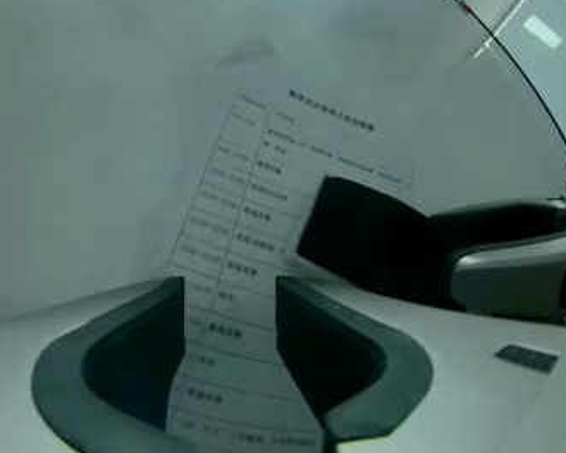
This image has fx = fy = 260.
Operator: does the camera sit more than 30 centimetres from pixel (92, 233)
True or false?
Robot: False.
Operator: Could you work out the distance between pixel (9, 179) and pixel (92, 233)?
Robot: 7.0 centimetres.
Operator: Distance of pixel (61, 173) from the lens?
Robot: 12.1 centimetres.
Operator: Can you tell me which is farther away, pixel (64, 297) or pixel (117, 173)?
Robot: Pixel (117, 173).
